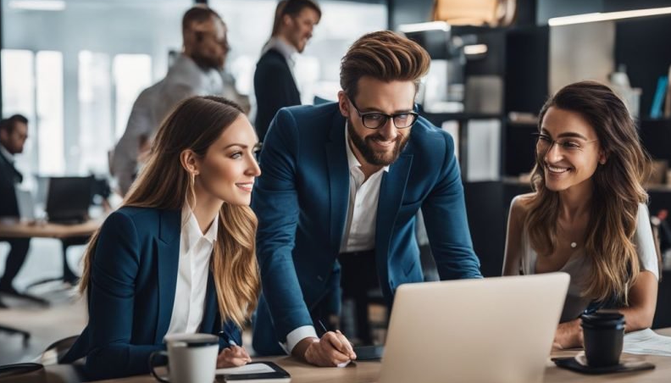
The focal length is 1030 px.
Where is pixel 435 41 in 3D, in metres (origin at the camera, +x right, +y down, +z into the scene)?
(0.74, -1.11, 7.61)

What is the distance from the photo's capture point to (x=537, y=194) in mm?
2934

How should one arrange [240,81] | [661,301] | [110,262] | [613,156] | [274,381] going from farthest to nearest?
[240,81] > [661,301] > [613,156] > [110,262] > [274,381]

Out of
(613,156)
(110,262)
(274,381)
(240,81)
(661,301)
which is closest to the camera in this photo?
(274,381)

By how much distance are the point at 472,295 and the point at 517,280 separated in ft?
0.38

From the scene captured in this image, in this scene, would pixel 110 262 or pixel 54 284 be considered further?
pixel 54 284

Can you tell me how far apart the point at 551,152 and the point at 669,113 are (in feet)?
12.8

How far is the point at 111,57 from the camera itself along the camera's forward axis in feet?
22.4

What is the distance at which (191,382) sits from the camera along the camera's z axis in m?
1.86

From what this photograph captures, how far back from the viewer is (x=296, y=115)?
2.96 m

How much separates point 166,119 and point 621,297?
1.29 metres

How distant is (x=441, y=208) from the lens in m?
2.98

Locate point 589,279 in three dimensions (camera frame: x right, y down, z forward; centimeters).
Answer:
(68, 23, 273)

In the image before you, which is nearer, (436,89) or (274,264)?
(274,264)

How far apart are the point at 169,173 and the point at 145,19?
4.63 metres

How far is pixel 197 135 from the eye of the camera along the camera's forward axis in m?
2.60

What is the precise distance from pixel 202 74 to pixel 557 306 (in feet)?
11.7

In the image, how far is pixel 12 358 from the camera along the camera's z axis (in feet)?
19.3

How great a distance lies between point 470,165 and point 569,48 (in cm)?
108

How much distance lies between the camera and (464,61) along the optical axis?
7586 millimetres

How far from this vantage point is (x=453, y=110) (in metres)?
7.38

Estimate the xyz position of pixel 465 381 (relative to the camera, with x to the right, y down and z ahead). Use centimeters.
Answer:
(24, 35, 186)

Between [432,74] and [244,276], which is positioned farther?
[432,74]
